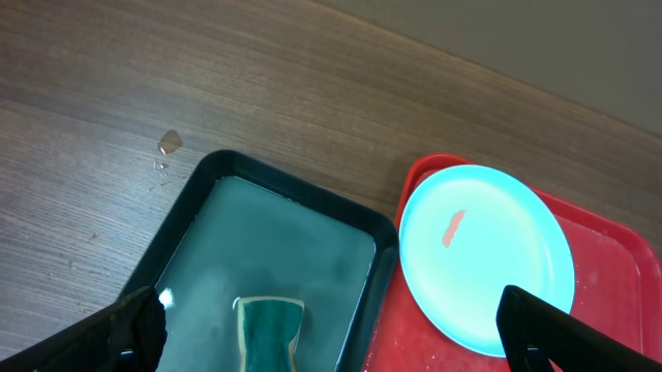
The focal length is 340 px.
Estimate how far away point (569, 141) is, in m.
0.428
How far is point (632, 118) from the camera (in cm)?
45.6
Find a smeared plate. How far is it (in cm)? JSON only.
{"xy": [474, 211], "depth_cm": 35.8}
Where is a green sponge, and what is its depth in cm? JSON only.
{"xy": [270, 314], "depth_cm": 27.1}
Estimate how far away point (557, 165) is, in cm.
40.9
